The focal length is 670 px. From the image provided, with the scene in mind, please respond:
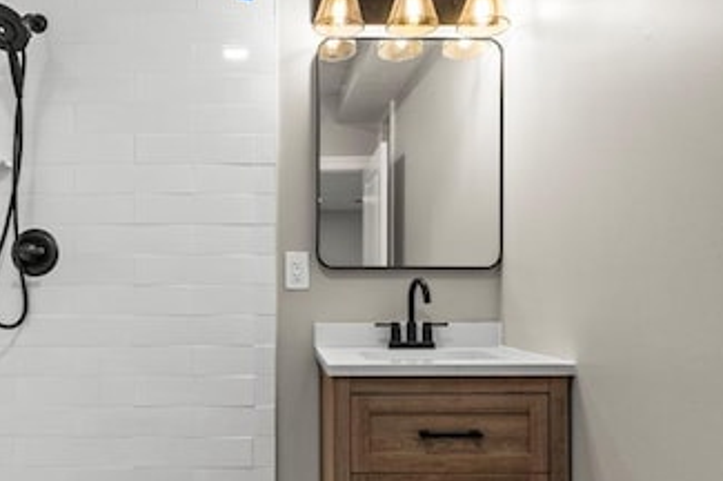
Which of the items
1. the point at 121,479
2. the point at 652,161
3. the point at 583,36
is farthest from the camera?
the point at 121,479

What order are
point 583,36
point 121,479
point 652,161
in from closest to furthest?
point 652,161 < point 583,36 < point 121,479

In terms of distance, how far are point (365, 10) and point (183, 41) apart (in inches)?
24.4

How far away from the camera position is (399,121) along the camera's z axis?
7.47 ft

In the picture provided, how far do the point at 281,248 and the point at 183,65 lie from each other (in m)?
0.68

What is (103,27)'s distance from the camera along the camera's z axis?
2140 millimetres

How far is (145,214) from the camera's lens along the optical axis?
212cm

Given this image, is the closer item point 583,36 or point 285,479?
point 583,36

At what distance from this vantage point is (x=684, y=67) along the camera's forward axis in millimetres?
1321

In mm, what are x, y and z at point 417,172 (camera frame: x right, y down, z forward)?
(169, -219, 2275)

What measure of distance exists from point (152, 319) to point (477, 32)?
4.69 ft

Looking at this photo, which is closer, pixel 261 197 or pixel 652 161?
pixel 652 161

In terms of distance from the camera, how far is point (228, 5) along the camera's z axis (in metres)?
2.21

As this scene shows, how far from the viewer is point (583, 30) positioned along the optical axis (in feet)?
5.67

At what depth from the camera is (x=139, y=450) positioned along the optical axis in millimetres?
2070

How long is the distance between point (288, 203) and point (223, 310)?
42cm

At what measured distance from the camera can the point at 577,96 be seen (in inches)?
69.8

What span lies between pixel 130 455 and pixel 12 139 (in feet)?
3.62

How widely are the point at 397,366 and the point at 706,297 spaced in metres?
0.71

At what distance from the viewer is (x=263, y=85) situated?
2218 millimetres

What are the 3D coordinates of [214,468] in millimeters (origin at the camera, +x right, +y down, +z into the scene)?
(-491, 756, 2108)

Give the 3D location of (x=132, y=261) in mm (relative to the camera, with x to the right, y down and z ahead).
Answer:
(-761, 71, 2111)
